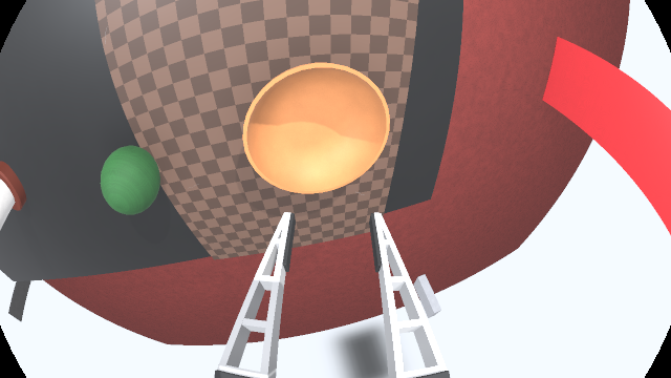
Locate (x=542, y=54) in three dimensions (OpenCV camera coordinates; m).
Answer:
(1.326, -0.863, 0.812)

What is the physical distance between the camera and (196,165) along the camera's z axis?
0.190 metres

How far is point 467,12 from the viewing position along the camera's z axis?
644mm

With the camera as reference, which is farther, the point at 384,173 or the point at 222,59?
the point at 384,173

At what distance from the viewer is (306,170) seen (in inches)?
8.32

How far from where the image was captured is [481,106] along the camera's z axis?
102.5cm

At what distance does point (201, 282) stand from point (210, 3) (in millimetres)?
2030

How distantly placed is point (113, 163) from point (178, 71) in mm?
90

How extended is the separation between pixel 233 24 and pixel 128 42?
91 mm

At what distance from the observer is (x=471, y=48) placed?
30.51 inches

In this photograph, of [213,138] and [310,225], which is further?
[310,225]

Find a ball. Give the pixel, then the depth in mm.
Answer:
(130, 180), 124 mm

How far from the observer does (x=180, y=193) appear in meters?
0.206

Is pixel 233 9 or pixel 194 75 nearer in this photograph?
pixel 233 9

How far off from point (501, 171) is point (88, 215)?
2.218 m

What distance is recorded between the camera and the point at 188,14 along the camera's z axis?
10.2cm

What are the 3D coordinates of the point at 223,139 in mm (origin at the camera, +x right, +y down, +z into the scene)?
(-100, -45, 181)

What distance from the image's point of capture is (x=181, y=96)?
0.468 feet

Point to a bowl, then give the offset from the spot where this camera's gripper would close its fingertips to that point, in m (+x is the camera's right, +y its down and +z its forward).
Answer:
(316, 128), offset (-0.016, -0.070, 0.066)
